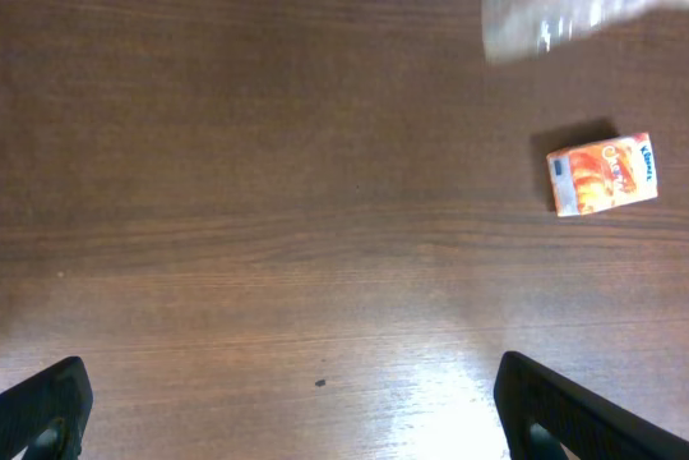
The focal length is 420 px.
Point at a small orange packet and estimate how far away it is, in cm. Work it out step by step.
Pixel: (602, 171)
Opposite edges: (553, 186), (655, 164)
Apparent size = sqrt((655 - 553)^2 + (186 - 164)^2) = 104 px
Physical size ≈ 7.9 cm
Depth = focal length * physical size / apparent size = 420 * 7.9 / 104 = 31.9 cm
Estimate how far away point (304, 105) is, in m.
0.305
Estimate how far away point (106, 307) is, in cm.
29.2
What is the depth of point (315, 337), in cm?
32.0
